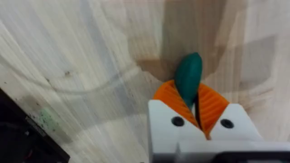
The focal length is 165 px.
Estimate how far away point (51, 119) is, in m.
0.234
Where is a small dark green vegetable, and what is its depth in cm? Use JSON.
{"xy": [189, 78], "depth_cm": 17.8}
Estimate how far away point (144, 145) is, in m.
0.280
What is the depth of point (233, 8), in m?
0.158
